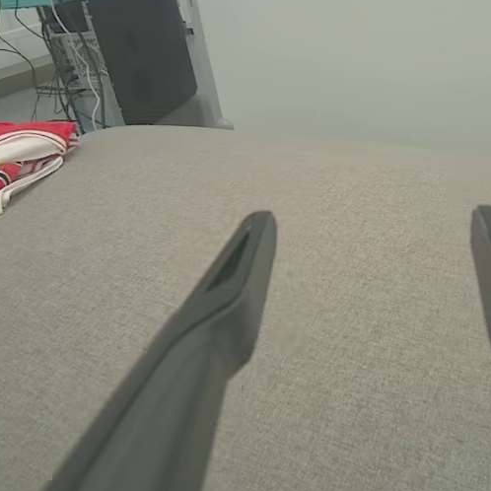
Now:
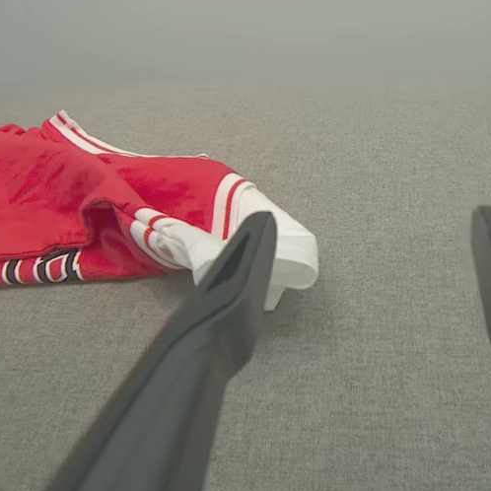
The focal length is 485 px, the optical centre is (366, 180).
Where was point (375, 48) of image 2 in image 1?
out of view
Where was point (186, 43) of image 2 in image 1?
[408, 100]
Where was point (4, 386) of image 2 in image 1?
out of view
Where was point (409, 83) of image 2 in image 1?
out of view
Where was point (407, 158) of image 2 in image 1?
out of view
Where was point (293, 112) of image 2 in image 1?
out of view
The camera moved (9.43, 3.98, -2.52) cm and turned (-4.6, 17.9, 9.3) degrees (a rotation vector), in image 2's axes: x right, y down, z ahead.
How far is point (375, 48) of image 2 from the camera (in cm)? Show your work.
Same point in image 1: out of view, so can't triangulate
Estimated depth ≈ 82.4 cm
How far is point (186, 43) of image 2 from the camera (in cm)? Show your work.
Same point in image 1: (408, 100)
Lens distortion: small
Without the rotation = (408, 100) rotated by (4.6, -17.9, -9.3) degrees = (237, 63)
Disparity in x = 237 - 186 = 51 px
Pixels from centre = 237 - 366 = -129 px
Depth = (focal length × move right - pixels from centre × move ahead) / disparity = (485 × 9.43 - (-129) × (-2.52)) / 51 = (4573.55 - 325.08) / 51 = 4248.47 / 51 = 83.3 cm
